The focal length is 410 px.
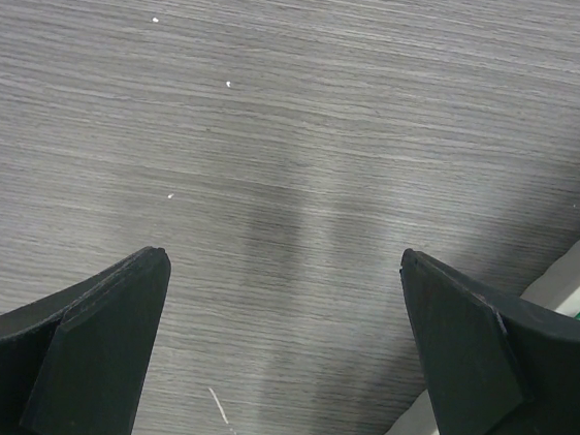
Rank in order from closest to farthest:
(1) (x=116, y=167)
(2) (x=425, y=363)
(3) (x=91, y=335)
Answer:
(3) (x=91, y=335) → (2) (x=425, y=363) → (1) (x=116, y=167)

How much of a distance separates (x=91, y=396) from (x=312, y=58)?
0.663 feet

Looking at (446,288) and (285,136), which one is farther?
(285,136)

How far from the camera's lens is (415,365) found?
0.239 m

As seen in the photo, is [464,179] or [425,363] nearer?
[425,363]

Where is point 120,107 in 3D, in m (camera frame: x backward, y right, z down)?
(-0.231, -0.097, -0.063)

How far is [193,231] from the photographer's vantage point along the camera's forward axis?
0.767 ft

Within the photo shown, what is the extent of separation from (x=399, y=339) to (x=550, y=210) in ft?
0.390

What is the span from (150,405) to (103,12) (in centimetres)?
22.8

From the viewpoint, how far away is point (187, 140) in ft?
0.763

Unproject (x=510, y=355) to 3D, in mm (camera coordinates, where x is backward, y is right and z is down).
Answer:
(-79, 43, 27)

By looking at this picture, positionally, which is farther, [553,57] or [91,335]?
[553,57]

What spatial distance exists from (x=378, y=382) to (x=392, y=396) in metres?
0.012

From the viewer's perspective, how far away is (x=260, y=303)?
23.6cm

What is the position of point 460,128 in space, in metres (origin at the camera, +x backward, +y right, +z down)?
(-0.237, 0.101, -0.053)

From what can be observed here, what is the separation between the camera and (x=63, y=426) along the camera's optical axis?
3.27 inches

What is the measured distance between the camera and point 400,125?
9.29 inches

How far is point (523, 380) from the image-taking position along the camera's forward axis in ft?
0.244

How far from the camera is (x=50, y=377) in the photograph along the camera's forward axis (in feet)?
0.257

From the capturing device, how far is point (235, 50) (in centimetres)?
23.2

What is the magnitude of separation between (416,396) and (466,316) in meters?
0.167

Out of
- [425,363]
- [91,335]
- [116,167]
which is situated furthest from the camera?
[116,167]

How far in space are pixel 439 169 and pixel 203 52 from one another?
15.3 cm
